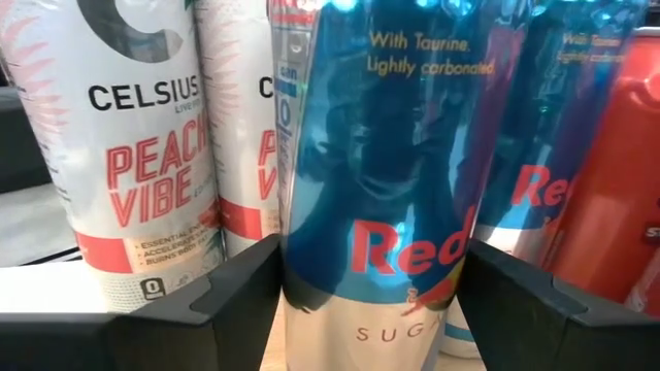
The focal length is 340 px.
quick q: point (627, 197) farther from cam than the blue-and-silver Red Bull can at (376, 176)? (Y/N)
Y
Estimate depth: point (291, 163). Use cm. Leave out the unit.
7.7
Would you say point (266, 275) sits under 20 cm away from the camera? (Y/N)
Y
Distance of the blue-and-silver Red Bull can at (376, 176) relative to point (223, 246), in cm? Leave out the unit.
11.6
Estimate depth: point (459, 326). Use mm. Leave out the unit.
120
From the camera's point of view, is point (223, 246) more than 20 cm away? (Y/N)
N
